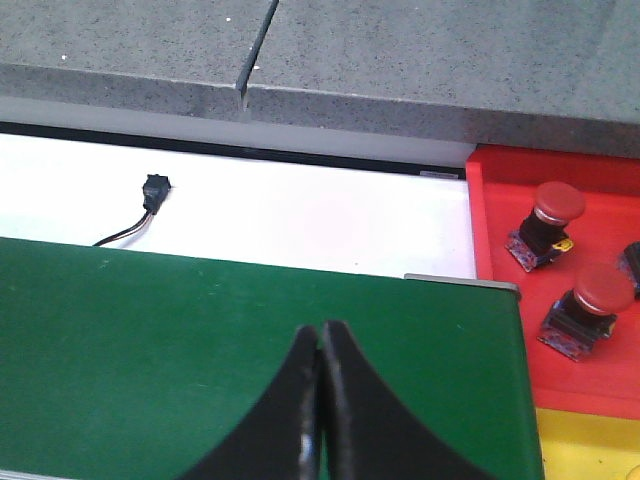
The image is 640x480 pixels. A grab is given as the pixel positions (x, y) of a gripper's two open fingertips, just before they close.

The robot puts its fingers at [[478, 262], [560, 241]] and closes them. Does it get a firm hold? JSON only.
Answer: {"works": false, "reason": "finger_hits_object"}

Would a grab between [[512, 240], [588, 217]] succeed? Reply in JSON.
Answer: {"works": true}

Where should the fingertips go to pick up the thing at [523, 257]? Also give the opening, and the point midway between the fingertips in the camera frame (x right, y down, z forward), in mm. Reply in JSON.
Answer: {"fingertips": [[511, 208], [583, 242]], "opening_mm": 58, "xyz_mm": [183, -3, 396]}

